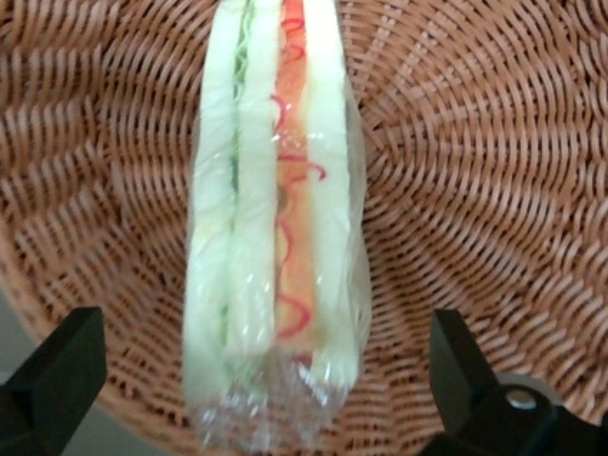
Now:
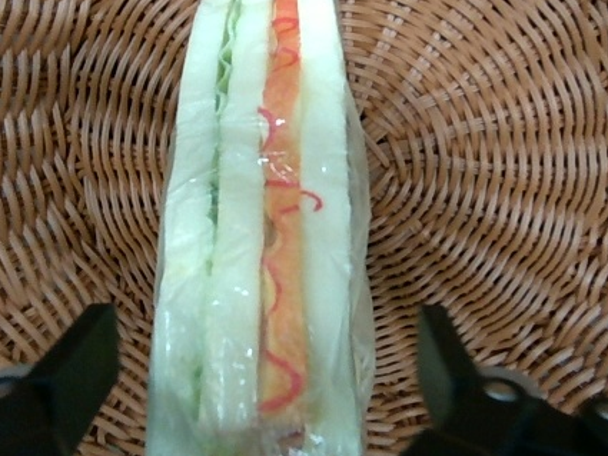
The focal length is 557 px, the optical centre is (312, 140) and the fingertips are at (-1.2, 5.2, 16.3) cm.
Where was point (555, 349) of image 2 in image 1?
[533, 314]
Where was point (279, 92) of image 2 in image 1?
[289, 81]
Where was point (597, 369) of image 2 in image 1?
[568, 329]
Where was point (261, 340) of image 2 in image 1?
[276, 284]
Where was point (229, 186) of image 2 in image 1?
[247, 159]
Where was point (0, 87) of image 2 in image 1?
[41, 81]
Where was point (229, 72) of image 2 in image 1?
[245, 65]
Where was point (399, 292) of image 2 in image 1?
[394, 263]
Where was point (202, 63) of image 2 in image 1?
[221, 58]
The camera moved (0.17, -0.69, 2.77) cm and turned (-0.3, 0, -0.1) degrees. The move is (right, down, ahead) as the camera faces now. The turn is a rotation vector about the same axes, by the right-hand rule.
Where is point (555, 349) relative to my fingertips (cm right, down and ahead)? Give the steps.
Match in image 1: (533, 314)
Lens distortion: small
Without the rotation = (533, 314) rotated by (0.3, 0, 0.1) degrees = (532, 311)
Shift in y = 311 - 349 = -38 px
Pixels from centre = 311 - 140 = 171 px
Depth = (focal length × move down - pixels from centre × move ahead) / shift = (557 × (-0.69) - 171 × 2.77) / (-38) = (-384.33 - 473.67) / (-38) = -858 / (-38) = 22.6 cm
Right of the camera = (x - centre x) × depth / focal length = (555 - 312) × 22.6 / 557 = 9.9 cm
Down from the camera = (y - centre y) × depth / focal length = (349 - 140) × 22.6 / 557 = 8.5 cm
From the fingertips = (right, down, depth) - fingertips = (9.9, 8.5, 22.6) - (-1.2, 5.2, 16.3) = (11.1, 3.3, 6.3) cm
Is that point where the fingertips would close? no
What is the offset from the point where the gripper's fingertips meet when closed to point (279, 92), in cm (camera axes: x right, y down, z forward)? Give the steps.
Match in image 1: (289, 81)
Lens distortion: small
Without the rotation = (289, 81) rotated by (0.3, 0, 0.1) degrees = (289, 78)
Shift in y = 78 - 92 = -14 px
Pixels from centre = 78 - 140 = -62 px
Depth = (focal length × move down - pixels from centre × move ahead) / shift = (557 × (-0.69) - (-62) × 2.77) / (-14) = (-384.33 - (-171.74)) / (-14) = -212.59 / (-14) = 15.2 cm
Right of the camera = (x - centre x) × depth / focal length = (279 - 312) × 15.2 / 557 = -0.9 cm
Down from the camera = (y - centre y) × depth / focal length = (92 - 140) × 15.2 / 557 = -1.3 cm
From the fingertips = (right, down, depth) - fingertips = (-0.9, -1.3, 15.2) - (-1.2, 5.2, 16.3) = (0.3, -6.5, -1.1) cm
Is that point where the fingertips would close? no
